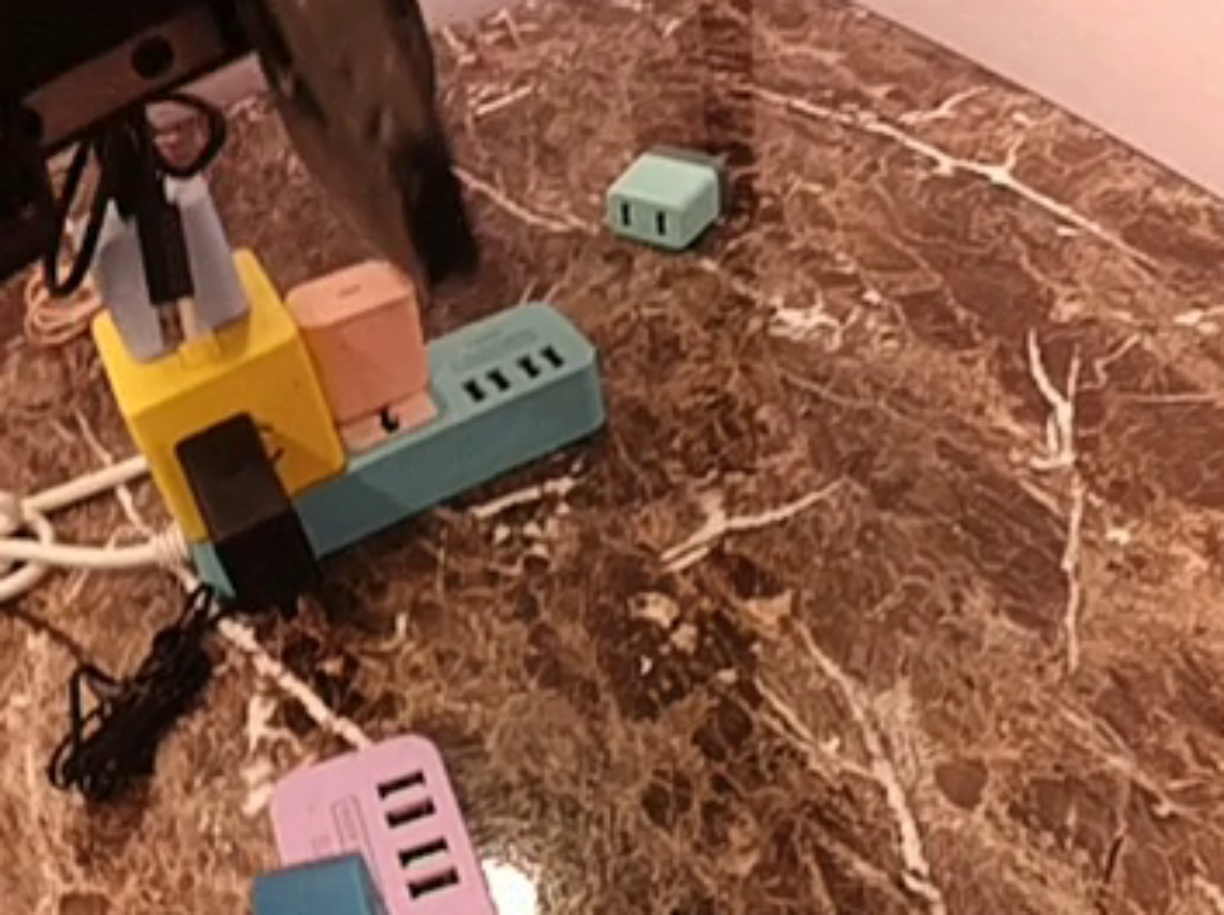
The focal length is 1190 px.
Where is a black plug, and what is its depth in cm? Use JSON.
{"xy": [251, 518], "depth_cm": 31.6}
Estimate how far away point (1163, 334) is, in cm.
46.4
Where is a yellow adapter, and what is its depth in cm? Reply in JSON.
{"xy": [213, 396], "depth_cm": 33.8}
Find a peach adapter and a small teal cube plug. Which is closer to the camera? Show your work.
Peach adapter: pixel (362, 330), depth ~ 38.3 cm
Small teal cube plug: pixel (667, 199), depth ~ 50.6 cm
Comparison: 38.3 < 50.6
Closer: peach adapter
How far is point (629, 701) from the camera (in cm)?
35.4
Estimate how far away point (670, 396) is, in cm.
45.1
